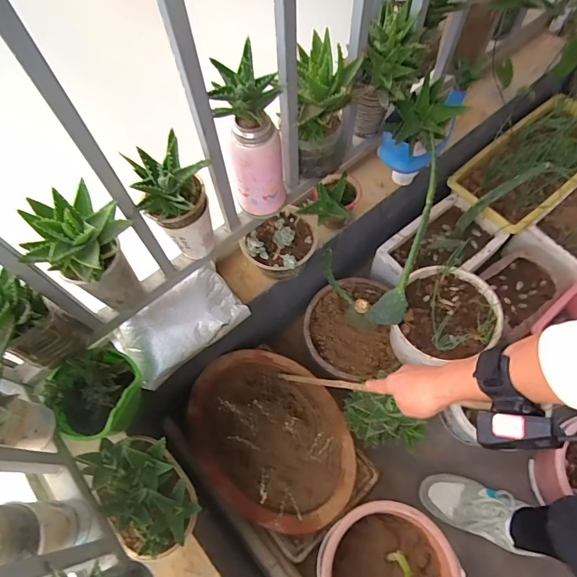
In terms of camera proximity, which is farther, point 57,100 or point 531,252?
point 531,252

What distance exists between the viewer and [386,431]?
719 millimetres

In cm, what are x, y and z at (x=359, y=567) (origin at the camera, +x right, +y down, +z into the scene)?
(12.0, 47.2, 68.1)

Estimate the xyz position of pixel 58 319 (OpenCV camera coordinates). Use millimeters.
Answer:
(-306, 42, 547)

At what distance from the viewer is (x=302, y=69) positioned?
0.60 m

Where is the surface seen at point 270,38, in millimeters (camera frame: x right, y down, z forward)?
(-21, -297, 487)

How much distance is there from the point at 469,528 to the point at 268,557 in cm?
39.2

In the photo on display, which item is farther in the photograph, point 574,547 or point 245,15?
point 574,547

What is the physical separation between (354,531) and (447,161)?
82.1 centimetres

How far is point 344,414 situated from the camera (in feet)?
2.53

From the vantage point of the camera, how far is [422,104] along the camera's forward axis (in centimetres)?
67.8

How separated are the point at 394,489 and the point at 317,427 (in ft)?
0.72

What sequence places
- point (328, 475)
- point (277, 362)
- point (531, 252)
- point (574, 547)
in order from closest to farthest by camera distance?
point (574, 547) → point (328, 475) → point (277, 362) → point (531, 252)

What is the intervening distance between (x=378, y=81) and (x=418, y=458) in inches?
29.40

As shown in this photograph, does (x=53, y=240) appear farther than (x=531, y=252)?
No

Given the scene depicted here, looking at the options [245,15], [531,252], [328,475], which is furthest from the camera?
[531,252]

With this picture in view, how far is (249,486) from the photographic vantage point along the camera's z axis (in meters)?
0.76

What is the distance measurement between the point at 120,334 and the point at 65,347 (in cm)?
13.3

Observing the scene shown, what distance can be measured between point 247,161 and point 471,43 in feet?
1.90

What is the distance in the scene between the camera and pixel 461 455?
0.87 metres

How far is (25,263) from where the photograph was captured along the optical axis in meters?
0.46

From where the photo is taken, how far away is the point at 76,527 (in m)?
0.49

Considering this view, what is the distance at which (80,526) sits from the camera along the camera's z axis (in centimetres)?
49.8
